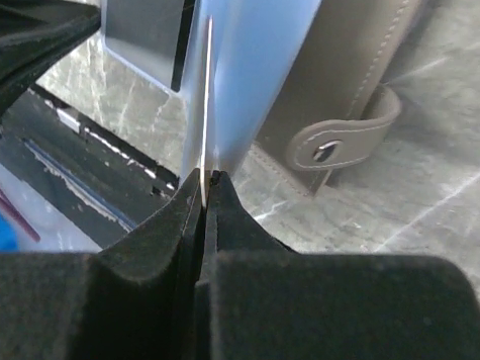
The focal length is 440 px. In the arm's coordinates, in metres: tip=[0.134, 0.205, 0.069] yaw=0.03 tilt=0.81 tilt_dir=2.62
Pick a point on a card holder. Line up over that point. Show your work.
Card holder: at (352, 43)
Where the gripper would land: (301, 121)
Gap right in the picture: about 0.017 m
Gap up in the picture: about 0.037 m
Picture right, in the arm's axes = (cos(yaw), sin(yaw)) = (cos(0.03), sin(0.03)) = (1.000, 0.030)
Picture up, in the arm's axes = (-sin(yaw), cos(yaw)) = (-0.030, 1.000)
Move = gap right * picture right + gap up * picture up = 0.017 * (1.000, 0.030) + 0.037 * (-0.030, 1.000) = (0.016, 0.038) m
Goal = tip + move = (0.134, 0.205) + (0.016, 0.038) = (0.150, 0.243) m
Distance to move = sqrt(0.016^2 + 0.038^2) = 0.041 m
Lined up to begin with (within 0.02 m)? 0.041 >= 0.02, so no
